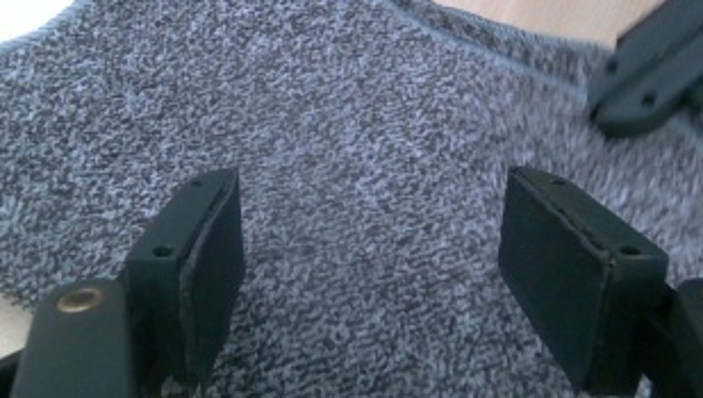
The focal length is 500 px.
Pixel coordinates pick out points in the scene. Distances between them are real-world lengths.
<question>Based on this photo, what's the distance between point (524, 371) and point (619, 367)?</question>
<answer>0.033 m.</answer>
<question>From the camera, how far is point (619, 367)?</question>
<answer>0.069 m.</answer>
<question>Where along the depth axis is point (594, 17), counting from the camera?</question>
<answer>0.183 m.</answer>
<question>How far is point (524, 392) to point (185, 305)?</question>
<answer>0.068 m.</answer>
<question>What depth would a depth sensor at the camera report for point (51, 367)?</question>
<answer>0.053 m.</answer>
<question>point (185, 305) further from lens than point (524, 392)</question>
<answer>No.</answer>
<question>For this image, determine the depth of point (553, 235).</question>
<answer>0.080 m.</answer>
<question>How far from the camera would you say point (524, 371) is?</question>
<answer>0.100 m.</answer>
